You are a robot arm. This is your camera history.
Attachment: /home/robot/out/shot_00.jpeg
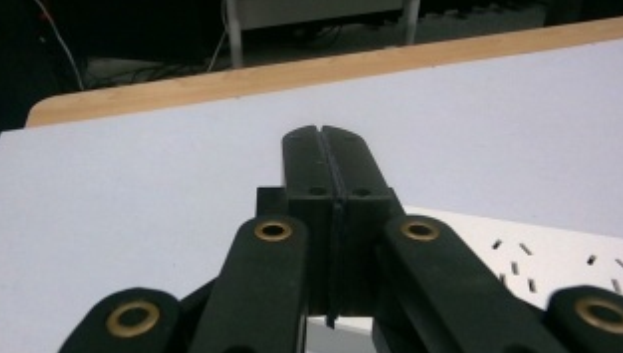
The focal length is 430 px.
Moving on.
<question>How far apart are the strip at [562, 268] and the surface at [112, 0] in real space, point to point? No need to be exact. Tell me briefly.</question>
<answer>Somewhere around 198 cm.</answer>
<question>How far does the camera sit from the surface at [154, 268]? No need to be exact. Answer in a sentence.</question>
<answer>That's 24 cm.</answer>
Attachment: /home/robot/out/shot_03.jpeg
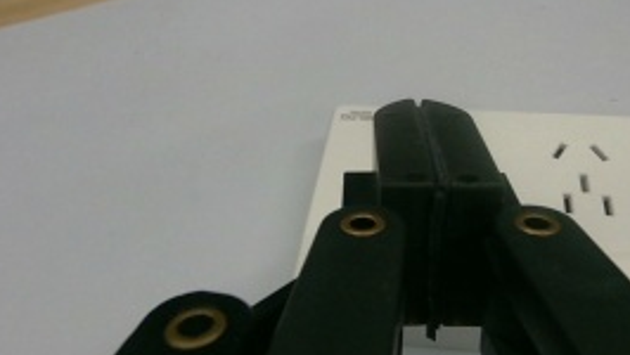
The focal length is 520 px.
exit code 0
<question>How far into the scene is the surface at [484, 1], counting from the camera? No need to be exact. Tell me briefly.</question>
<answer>29 cm or so.</answer>
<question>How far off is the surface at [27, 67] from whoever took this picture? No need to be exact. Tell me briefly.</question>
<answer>Approximately 31 cm.</answer>
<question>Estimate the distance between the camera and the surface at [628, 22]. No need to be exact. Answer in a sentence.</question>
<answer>The depth is 26 cm.</answer>
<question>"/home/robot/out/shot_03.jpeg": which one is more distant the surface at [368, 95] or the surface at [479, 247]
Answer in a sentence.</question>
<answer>The more distant is the surface at [368, 95].</answer>
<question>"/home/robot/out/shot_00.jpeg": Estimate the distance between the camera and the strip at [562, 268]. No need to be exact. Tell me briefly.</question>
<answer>Somewhere near 22 cm.</answer>
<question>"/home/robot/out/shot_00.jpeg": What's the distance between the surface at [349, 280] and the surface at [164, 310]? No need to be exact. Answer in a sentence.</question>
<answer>It's about 4 cm.</answer>
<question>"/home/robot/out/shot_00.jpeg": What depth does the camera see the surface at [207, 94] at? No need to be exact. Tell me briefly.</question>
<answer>About 45 cm from the camera.</answer>
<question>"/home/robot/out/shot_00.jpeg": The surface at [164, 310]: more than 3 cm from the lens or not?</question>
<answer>yes</answer>
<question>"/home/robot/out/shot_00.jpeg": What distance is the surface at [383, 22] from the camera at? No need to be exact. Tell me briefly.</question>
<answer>Around 242 cm.</answer>
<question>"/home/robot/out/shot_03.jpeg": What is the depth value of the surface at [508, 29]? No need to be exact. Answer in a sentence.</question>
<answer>The surface at [508, 29] sits about 27 cm away.</answer>
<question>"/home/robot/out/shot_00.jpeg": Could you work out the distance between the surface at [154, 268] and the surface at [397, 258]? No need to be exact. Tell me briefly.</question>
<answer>roughly 20 cm</answer>
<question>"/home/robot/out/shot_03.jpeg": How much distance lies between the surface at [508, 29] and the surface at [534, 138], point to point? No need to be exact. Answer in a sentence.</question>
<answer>It comes to 11 cm.</answer>
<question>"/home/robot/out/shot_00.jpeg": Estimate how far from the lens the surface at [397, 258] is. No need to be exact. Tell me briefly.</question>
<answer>7 cm, roughly.</answer>
